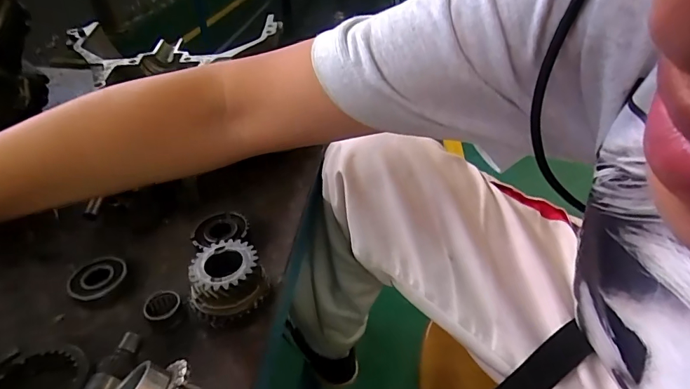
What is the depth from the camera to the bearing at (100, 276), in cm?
37.5
